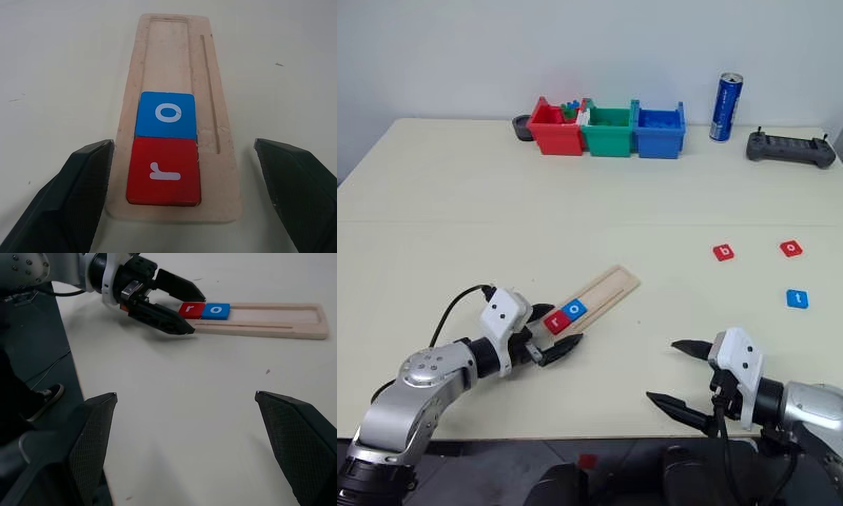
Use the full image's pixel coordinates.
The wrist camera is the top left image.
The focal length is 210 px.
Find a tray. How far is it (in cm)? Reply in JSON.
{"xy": [168, 69], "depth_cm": 14.1}
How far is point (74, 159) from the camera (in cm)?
7.3
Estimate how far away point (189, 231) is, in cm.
9.0
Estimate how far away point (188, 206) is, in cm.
8.7
